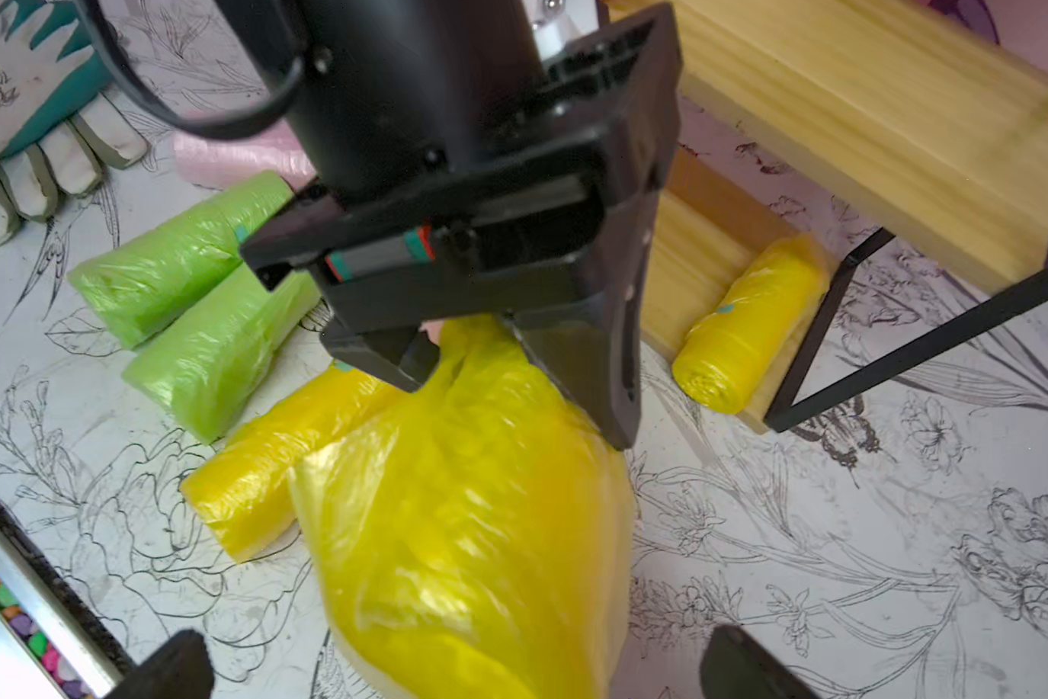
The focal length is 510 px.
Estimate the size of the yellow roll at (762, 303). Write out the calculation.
Actual size ~ 15.2 cm
Edges: (696, 400), (809, 235)
Size in pixels = sqrt((809 - 696)**2 + (400 - 235)**2) = 200 px
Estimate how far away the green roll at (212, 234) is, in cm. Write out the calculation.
Actual size ~ 13.8 cm
Edges: (97, 313), (286, 185)
Size in pixels = sqrt((286 - 97)**2 + (313 - 185)**2) = 228 px
Depth = focal length * actual size / size in pixels = 510 * 13.8 / 228 = 30.9 cm
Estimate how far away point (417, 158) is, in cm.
9.8
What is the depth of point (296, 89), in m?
0.092
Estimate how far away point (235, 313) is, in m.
0.307
